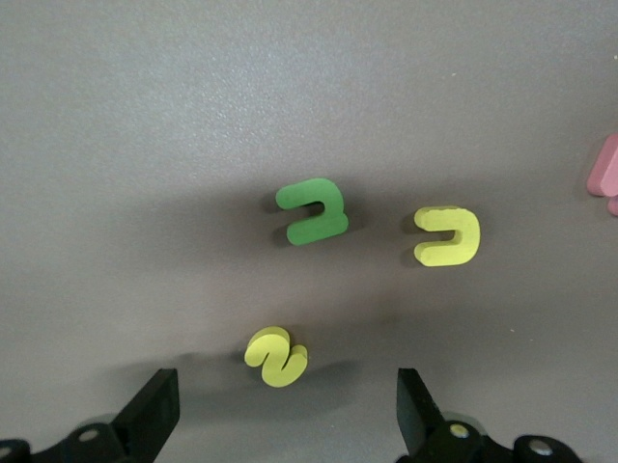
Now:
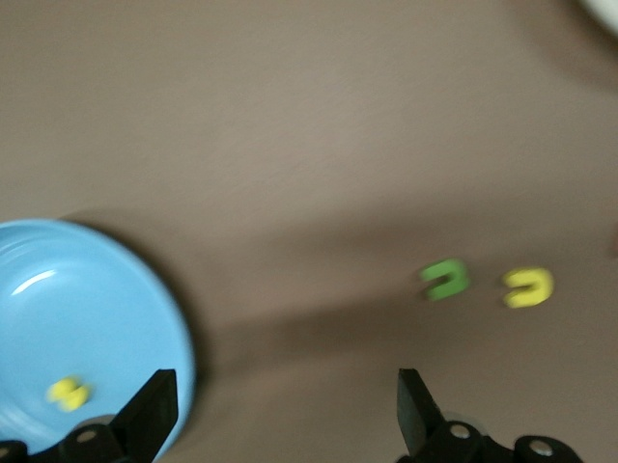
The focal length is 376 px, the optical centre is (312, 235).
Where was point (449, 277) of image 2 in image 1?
[322, 206]
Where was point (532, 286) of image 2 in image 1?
[458, 233]
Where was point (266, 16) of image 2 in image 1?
out of view
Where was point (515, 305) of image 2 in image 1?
[432, 261]
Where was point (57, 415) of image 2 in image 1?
out of view
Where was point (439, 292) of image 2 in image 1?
[309, 231]
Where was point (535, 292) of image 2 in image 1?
[461, 242]
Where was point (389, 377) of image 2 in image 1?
[222, 370]
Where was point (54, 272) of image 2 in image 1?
out of view
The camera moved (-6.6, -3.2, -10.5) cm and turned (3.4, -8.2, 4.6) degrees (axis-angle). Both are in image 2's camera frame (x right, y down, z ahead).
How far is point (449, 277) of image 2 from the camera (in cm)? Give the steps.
In image 1: (322, 206)
Lens distortion: small
Corrected for the turn = (322, 206) rotated by (-3.4, 8.2, -4.6) degrees = (375, 225)
Parallax in x = 375 - 449 = -74 px
Pixels from centre = 375 - 312 = 63 px
Depth = (focal length * move right - pixels from centre * move ahead) / parallax = (376 * (-6.6) - 63 * (-10.5)) / (-74) = (-2481.6 - (-661.5)) / (-74) = -1820.1 / (-74) = 24.6 cm
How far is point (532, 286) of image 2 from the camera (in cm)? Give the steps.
In image 1: (458, 233)
Lens distortion: small
Corrected for the turn = (458, 233) rotated by (-3.4, 8.2, -4.6) degrees = (524, 241)
Parallax in y = 241 - 286 = -45 px
Pixels from centre = 241 - 235 = 6 px
Depth = (focal length * move down - pixels from centre * move ahead) / parallax = (376 * (-3.2) - 6 * (-10.5)) / (-45) = (-1203.2 - (-63)) / (-45) = -1140.2 / (-45) = 25.3 cm
